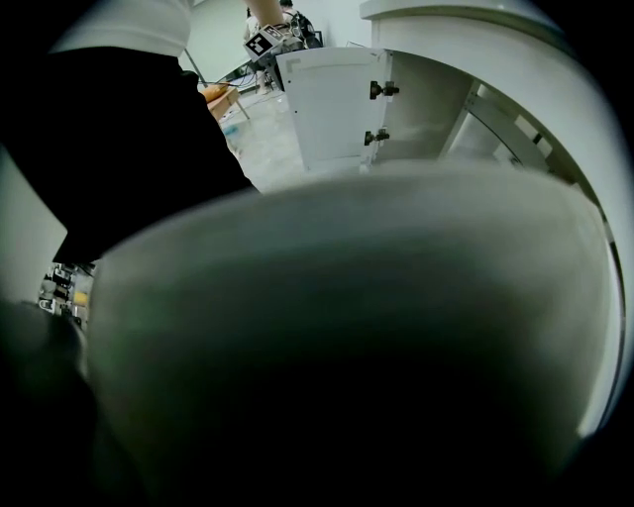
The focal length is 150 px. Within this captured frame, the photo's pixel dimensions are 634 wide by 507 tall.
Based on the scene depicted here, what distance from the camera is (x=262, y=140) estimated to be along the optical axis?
1279mm

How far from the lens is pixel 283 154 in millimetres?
1078

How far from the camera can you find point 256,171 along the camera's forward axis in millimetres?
1082

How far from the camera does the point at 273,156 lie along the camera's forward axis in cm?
110.2

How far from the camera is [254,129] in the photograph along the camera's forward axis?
1.448 meters

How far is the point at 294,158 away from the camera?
3.357 feet

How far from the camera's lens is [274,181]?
38.59 inches
